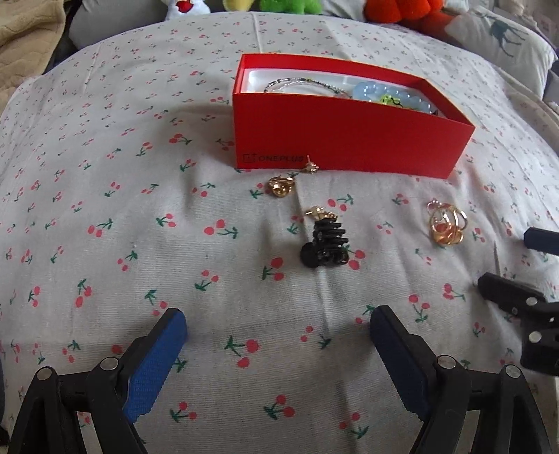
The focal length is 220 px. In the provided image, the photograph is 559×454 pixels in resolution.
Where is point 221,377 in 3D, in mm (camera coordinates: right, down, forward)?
(-25, 61, 96)

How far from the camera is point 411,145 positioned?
0.528 ft

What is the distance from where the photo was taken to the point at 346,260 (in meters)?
0.131

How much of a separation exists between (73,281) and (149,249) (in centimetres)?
5.7

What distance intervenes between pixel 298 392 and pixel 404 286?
0.079 m

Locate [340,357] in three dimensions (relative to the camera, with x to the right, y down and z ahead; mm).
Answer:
(27, 54, 103)

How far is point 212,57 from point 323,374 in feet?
1.292

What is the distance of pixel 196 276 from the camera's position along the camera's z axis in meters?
0.126

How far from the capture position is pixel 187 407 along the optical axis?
0.282ft

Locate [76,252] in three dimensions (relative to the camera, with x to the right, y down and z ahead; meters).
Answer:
(-0.130, 0.011, 0.125)

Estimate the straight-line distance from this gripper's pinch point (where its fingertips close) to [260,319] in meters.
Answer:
0.019

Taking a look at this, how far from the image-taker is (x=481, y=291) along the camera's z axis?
12.2 centimetres

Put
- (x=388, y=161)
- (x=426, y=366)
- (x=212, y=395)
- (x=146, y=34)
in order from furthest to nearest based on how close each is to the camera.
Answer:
(x=146, y=34) → (x=388, y=161) → (x=212, y=395) → (x=426, y=366)

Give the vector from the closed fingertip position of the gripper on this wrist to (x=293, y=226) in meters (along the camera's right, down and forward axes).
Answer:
(0.009, -0.040, 0.017)

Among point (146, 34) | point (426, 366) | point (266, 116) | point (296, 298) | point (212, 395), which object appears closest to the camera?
point (426, 366)

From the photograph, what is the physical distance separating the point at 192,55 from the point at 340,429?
0.450 meters

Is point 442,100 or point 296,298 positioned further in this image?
point 442,100

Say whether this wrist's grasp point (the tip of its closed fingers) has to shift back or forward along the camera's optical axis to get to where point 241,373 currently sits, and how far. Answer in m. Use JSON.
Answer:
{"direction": "back", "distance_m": 0.033}

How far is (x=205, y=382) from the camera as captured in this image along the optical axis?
94 mm

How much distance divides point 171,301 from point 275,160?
113 millimetres

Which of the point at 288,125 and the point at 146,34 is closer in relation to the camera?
the point at 288,125

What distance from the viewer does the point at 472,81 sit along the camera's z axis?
354 mm

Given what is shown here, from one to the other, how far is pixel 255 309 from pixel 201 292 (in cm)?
2.9

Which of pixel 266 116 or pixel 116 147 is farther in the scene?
pixel 116 147

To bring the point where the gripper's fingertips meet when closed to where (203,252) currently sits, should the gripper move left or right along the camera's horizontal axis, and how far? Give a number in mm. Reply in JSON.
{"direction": "left", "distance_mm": 41}

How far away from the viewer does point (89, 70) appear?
0.297 metres

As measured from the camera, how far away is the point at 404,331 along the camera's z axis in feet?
0.279
